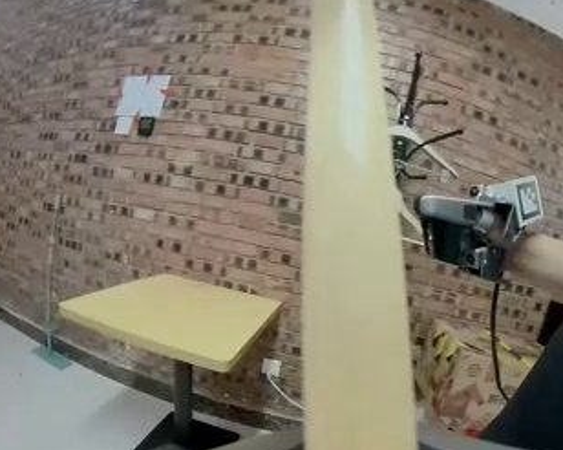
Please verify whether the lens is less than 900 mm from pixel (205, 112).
no
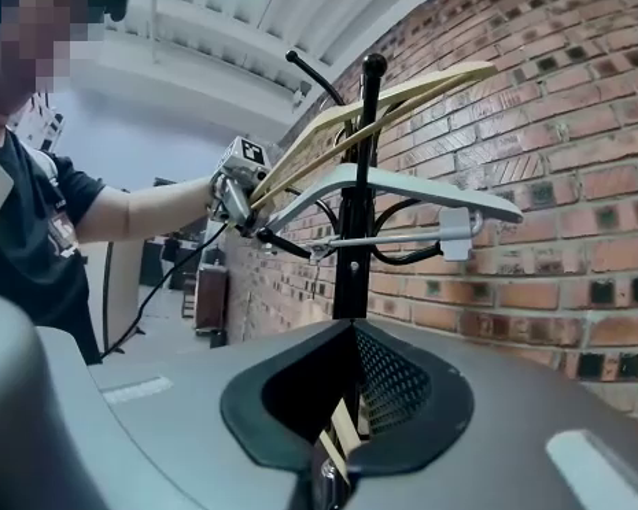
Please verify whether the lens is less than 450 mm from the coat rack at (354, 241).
yes
